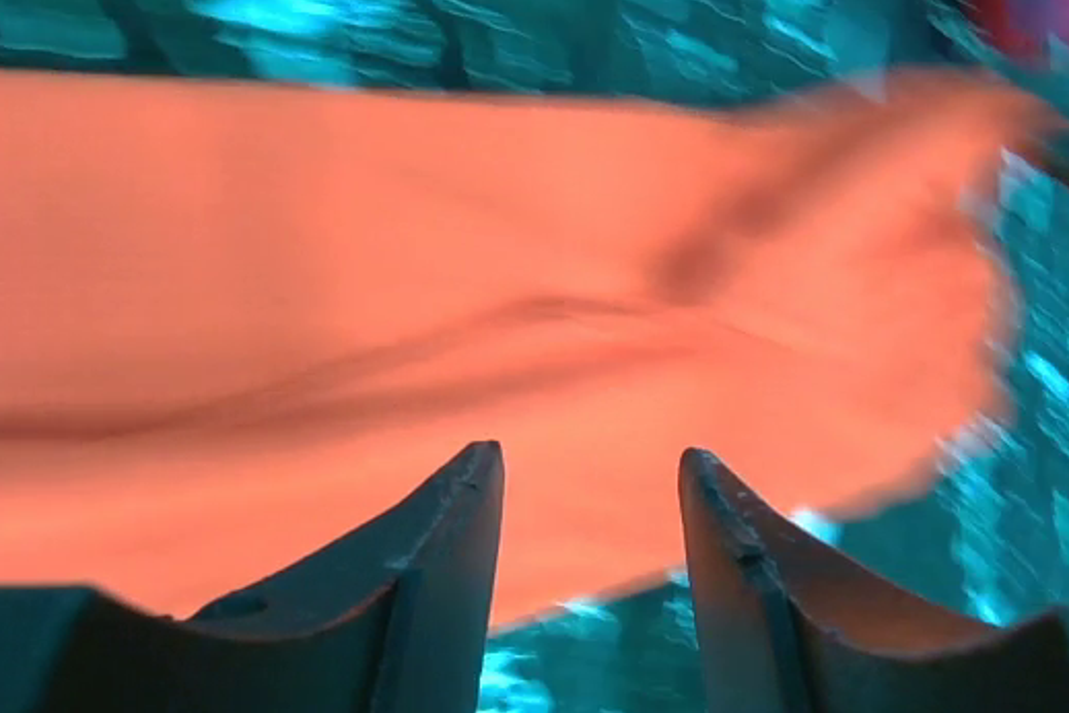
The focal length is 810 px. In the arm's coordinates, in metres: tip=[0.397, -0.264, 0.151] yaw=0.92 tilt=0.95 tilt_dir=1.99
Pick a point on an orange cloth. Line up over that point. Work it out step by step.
Orange cloth: pixel (237, 306)
Going straight down, the gripper lands at: (361, 399)
Offset right in the picture ≈ -0.037 m
Offset up in the picture ≈ 0.029 m
Picture right, in the arm's axes = (cos(yaw), sin(yaw)) = (cos(0.92), sin(0.92)) = (0.606, 0.796)
Picture up, in the arm's axes = (-sin(yaw), cos(yaw)) = (-0.796, 0.606)
Move = offset right * picture right + offset up * picture up = -0.037 * (0.606, 0.796) + 0.029 * (-0.796, 0.606) = (-0.046, -0.012) m
New position = tip + move = (0.397, -0.264) + (-0.046, -0.012) = (0.351, -0.276) m
Distance to move = sqrt((-0.046)^2 + (-0.012)^2) = 0.048 m
Lined up to begin with (within 0.02 m)? 0.048 >= 0.02, so no
